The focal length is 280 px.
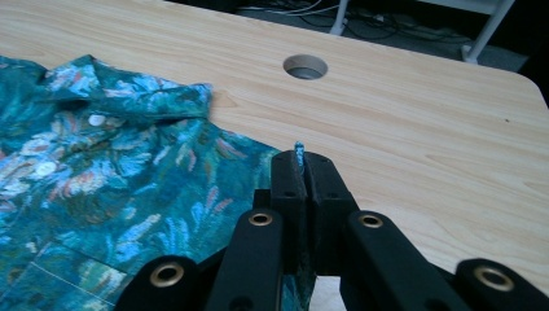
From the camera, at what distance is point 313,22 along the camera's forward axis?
173.6 centimetres

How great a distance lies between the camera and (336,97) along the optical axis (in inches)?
11.05

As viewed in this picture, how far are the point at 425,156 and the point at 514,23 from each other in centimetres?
185.8

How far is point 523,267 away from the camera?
7.04 inches

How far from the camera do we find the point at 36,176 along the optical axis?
200 mm

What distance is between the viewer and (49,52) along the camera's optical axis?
311 mm

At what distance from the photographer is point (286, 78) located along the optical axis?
0.298 m

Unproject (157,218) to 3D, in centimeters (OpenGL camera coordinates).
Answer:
(-7.8, -4.2, -18.7)

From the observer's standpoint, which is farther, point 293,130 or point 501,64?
point 501,64

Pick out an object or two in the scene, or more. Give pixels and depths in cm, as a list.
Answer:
- teal flowered shirt (97,188): 20.0 cm

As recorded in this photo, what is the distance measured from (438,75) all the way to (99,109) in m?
0.344

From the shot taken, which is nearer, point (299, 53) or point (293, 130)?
point (293, 130)

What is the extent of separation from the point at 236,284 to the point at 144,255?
145 mm

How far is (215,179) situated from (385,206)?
0.123 m

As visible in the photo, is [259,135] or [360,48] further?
[360,48]

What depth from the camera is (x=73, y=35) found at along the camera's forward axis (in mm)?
335

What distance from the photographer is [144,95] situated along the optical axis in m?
0.239

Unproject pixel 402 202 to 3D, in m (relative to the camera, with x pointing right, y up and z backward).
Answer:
(0.094, -0.035, -0.206)
